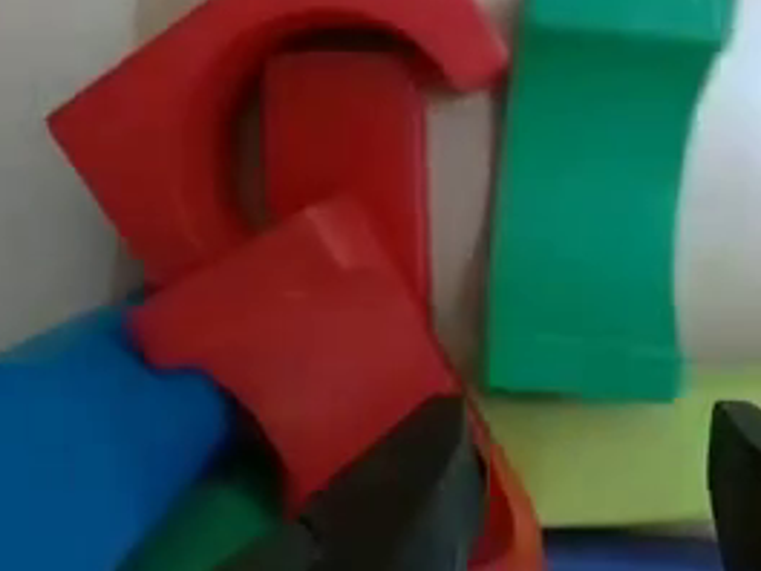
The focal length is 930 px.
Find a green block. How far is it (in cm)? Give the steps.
Pixel: (621, 27)
Opposite edges: (501, 170), (675, 193)
Apparent size = √((675 - 501)² + (193 - 170)²) = 176 px
True size ≈ 2.6 cm
Depth = focal length · true size / apparent size = 930 · 2.6 / 176 = 13.7 cm
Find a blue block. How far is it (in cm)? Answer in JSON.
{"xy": [50, 445], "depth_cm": 10.6}
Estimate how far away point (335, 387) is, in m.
0.134
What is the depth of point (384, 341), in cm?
13.3
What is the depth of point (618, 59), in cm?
12.9
